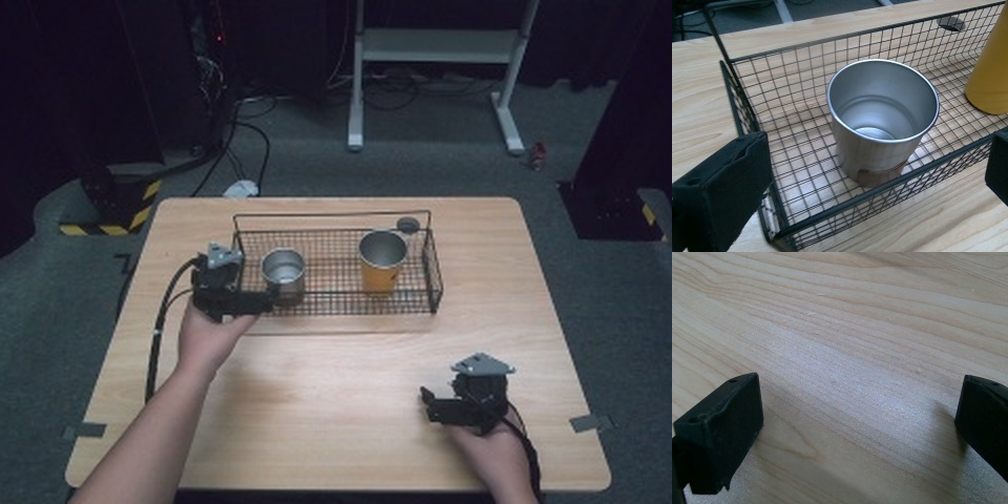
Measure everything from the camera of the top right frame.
Input: Estimate the distance that separates the steel cup at (x=882, y=120) and the spot at (x=823, y=18). I need it in centimetres.
Output: 23.1 cm
Input: Where along the depth axis is the spot at (x=688, y=98), counting from the camera in centimetres?
Output: 26.8 cm
Input: I'm trying to figure out if the steel cup at (x=882, y=120) or the spot at (x=823, y=18) is closer to the camera. Which?
Output: the steel cup at (x=882, y=120)
Input: What's the depth of the spot at (x=955, y=113) in this frame in centimetres?
Output: 25.7 cm
Input: does the spot at (x=838, y=133) exceed 9 cm in distance from the camera
Write 1 for yes and 0 for no.
Output: 1
Input: Which is closer to where the photo was taken from, the spot at (x=679, y=13) or the spot at (x=800, y=126)?
Output: the spot at (x=800, y=126)
